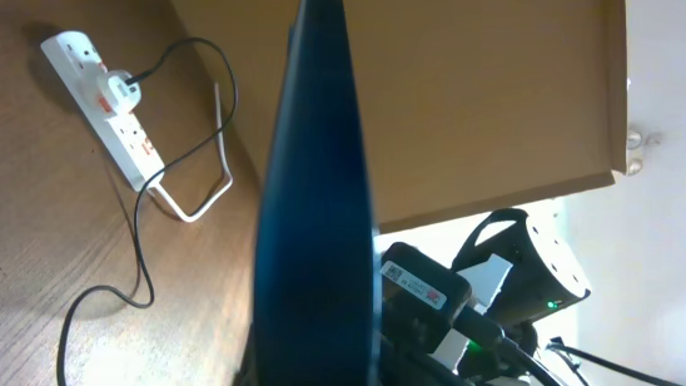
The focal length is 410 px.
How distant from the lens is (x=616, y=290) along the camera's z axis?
301.7 centimetres

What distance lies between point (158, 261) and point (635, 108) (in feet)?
9.252

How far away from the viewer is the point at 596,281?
2.998 m

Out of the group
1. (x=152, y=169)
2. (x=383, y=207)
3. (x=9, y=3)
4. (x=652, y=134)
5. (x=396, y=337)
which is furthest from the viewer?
(x=652, y=134)

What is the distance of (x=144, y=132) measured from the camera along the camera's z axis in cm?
55.0

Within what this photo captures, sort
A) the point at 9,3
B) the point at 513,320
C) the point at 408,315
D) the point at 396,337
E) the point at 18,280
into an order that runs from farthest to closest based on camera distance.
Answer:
the point at 9,3, the point at 18,280, the point at 513,320, the point at 396,337, the point at 408,315

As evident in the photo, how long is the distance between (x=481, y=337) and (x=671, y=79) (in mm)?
2904

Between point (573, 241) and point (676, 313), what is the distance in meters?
1.016

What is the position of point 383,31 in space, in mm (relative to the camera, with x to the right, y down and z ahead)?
(78, -315, 808)

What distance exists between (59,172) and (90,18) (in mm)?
256

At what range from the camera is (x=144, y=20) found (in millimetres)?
685

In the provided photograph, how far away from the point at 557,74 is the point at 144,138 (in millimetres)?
765

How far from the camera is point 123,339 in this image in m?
0.442

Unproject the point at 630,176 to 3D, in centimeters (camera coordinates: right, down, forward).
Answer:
(182.0, -10.5, 265.5)

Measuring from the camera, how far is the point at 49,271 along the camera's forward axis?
1.240 feet

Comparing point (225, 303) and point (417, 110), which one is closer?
point (225, 303)

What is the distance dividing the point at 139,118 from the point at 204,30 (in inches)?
13.16

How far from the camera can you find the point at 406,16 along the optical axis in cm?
79.1

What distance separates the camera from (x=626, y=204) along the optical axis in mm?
2740

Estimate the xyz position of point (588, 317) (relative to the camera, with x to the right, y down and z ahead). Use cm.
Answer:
(187.4, 95.3, 315.4)

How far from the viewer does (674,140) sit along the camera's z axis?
2526 mm

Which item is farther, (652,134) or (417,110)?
(652,134)

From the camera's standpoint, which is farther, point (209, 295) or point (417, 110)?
point (417, 110)
